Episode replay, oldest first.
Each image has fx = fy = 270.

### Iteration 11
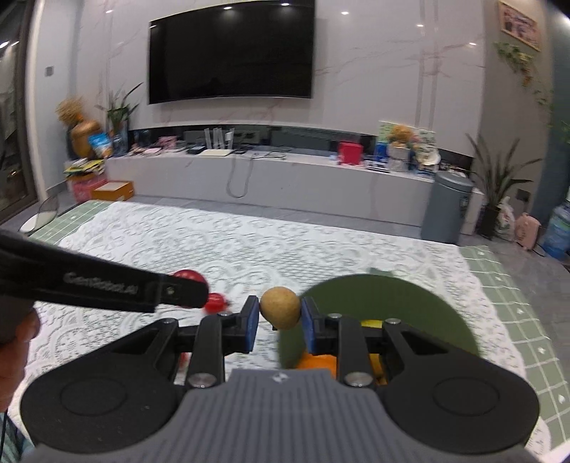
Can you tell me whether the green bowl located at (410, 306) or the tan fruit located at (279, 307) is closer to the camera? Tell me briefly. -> That's the tan fruit.
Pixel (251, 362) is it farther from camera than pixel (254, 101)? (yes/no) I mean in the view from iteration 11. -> No.

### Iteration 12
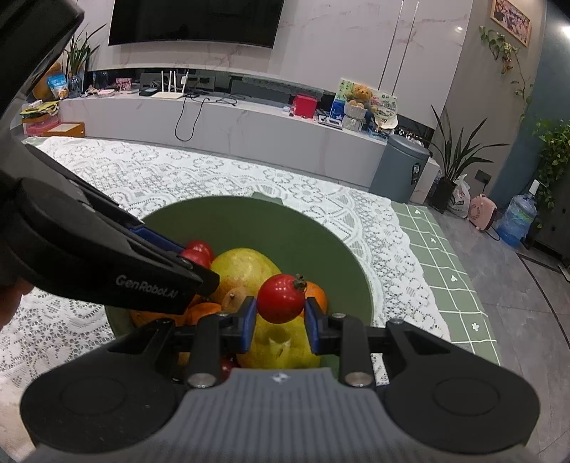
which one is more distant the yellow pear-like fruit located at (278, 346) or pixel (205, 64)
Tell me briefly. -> The more distant is pixel (205, 64).
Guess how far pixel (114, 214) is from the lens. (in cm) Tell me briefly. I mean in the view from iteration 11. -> Looks like 59.5 centimetres.
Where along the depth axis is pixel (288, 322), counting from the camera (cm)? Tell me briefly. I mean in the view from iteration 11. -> 13.7 centimetres or so.
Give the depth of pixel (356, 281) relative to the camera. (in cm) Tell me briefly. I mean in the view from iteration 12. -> Its depth is about 20.8 centimetres.
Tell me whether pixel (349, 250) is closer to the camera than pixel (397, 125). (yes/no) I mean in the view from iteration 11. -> Yes.
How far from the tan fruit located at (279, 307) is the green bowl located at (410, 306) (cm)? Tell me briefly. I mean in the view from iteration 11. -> It comes to 20.1 centimetres.
